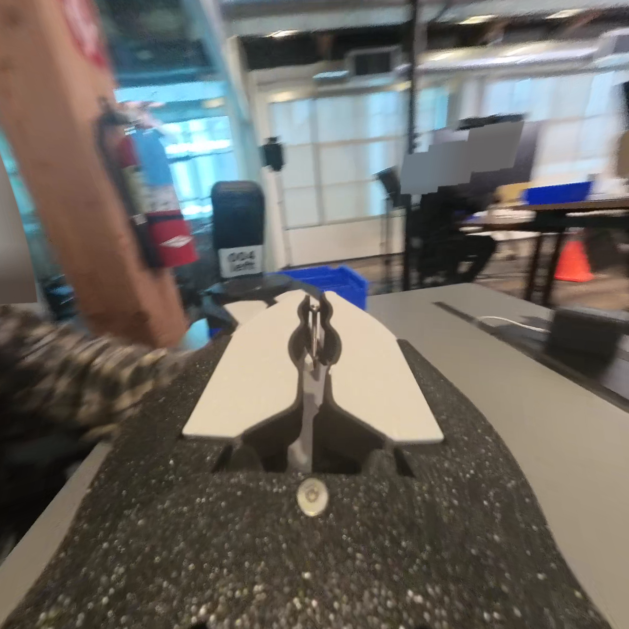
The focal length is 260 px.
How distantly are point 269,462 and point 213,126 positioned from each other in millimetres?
5139

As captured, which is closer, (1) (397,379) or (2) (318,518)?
(2) (318,518)

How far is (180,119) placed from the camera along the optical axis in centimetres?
398.0

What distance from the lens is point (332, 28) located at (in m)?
2.625

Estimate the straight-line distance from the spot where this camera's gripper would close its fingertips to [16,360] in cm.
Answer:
38.9

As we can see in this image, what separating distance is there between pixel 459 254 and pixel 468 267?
0.702ft

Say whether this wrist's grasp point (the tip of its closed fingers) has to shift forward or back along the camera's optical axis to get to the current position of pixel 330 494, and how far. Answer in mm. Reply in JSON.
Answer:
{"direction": "back", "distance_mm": 94}

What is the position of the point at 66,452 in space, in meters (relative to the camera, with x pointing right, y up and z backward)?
(-0.348, -0.194, -0.371)

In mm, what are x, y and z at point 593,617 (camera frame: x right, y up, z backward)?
(42, -46, -40)

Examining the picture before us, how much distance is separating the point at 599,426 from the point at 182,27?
14.083 ft

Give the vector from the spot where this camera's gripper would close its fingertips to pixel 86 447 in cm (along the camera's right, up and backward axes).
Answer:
(-32.8, -20.1, -23.6)

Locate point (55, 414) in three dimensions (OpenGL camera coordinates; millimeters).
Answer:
(-320, -124, -326)

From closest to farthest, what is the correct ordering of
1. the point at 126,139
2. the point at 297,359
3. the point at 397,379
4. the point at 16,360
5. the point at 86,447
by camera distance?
1. the point at 397,379
2. the point at 297,359
3. the point at 16,360
4. the point at 86,447
5. the point at 126,139

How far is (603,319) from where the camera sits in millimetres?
348

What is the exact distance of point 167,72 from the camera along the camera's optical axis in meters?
3.165

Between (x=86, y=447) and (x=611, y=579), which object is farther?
(x=86, y=447)

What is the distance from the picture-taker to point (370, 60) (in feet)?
11.486

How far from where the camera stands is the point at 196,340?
560 mm

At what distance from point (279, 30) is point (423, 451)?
383.9cm

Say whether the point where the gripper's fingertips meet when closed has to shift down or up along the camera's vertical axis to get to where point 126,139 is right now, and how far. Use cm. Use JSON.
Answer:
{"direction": "up", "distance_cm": 37.5}

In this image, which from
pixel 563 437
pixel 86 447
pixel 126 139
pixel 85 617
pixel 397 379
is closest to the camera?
pixel 85 617

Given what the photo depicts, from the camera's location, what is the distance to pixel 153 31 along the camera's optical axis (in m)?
2.749

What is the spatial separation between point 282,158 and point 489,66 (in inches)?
134.49

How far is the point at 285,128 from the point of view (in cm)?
442.4

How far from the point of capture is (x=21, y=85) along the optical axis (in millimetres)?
508

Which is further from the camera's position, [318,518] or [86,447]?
[86,447]

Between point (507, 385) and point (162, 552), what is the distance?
398 millimetres
